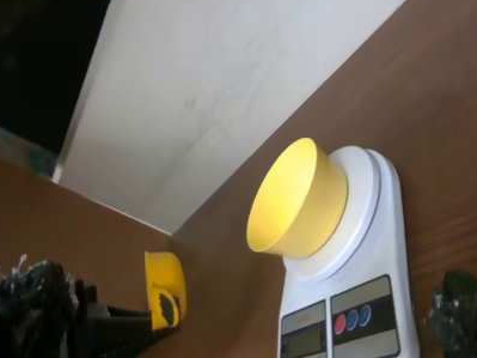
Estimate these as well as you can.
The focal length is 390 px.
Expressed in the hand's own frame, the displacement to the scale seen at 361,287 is 8 centimetres right, 16 centimetres down and 16 centimetres forward.
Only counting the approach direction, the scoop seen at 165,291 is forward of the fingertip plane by 16 centimetres.
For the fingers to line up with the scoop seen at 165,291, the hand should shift 8 centimetres left.
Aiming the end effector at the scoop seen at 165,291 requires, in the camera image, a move down.
